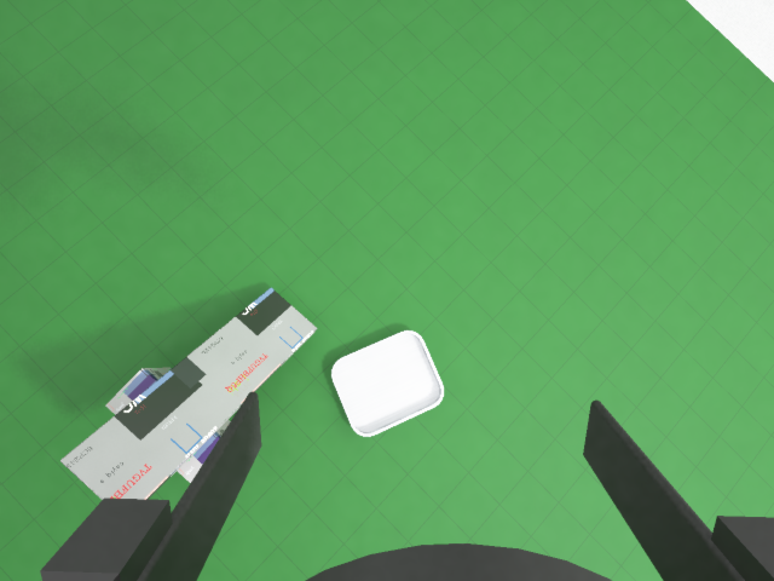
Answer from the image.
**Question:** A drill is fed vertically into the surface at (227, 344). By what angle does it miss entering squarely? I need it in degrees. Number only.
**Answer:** 29

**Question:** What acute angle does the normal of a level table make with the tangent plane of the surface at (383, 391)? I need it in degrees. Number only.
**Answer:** 90

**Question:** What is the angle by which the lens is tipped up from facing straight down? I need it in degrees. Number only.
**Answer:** 11

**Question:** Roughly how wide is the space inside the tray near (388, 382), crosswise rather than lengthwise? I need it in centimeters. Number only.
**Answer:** 6.0

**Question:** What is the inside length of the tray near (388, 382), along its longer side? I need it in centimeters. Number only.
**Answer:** 7.4

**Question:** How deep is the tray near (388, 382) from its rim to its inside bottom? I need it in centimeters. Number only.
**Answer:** 0.8

